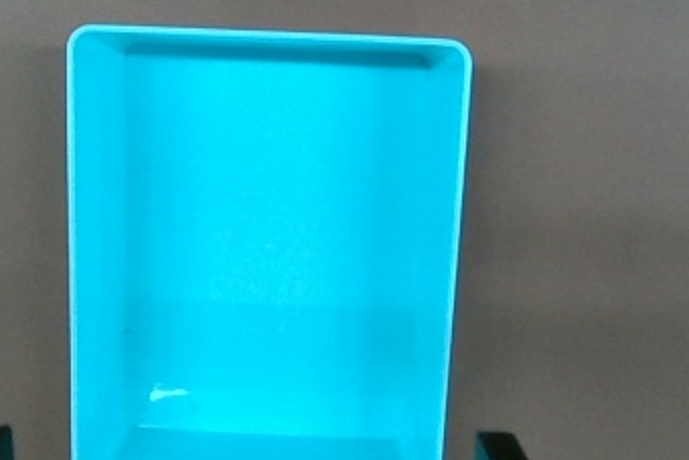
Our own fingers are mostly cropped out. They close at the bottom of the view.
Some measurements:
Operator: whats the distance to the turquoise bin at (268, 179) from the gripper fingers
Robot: About 39.8 centimetres
